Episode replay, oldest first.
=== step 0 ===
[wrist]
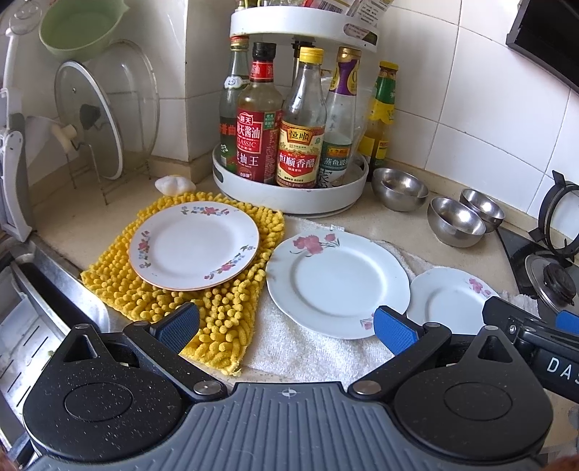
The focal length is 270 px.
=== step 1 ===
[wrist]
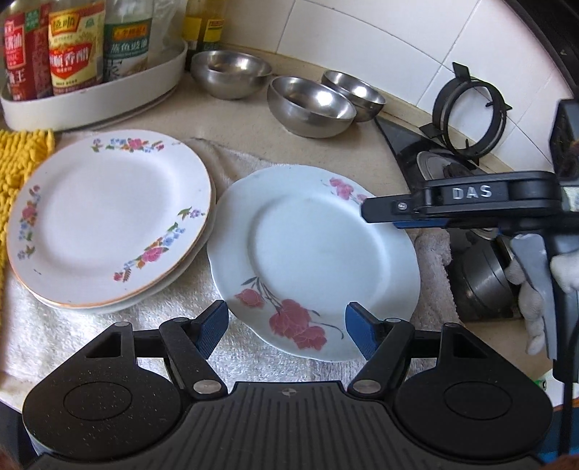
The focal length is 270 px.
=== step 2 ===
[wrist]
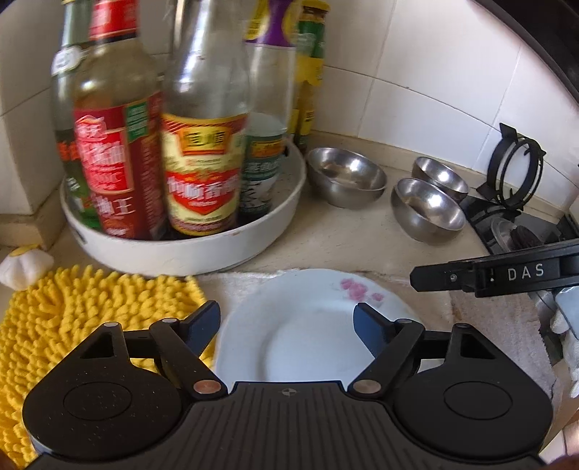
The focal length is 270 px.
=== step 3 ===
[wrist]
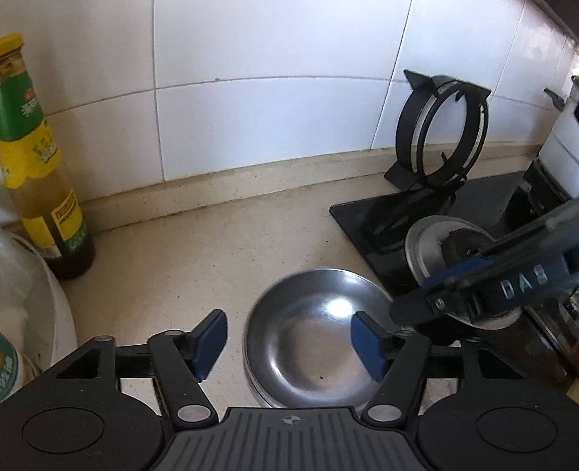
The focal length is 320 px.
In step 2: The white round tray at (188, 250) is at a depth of 21 centimetres.
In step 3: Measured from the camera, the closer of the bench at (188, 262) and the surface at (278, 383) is the surface at (278, 383).
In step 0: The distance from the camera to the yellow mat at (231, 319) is 25 centimetres.
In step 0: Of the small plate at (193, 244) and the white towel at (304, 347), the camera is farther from the small plate.
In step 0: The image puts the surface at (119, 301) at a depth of 25 centimetres.
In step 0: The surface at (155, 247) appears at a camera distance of 33 centimetres.
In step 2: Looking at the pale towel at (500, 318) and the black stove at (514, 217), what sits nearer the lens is the pale towel.
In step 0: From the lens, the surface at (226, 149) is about 43 centimetres away.
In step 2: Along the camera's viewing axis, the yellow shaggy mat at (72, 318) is 17 centimetres out.
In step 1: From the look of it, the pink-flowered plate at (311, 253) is 21 centimetres from the camera.
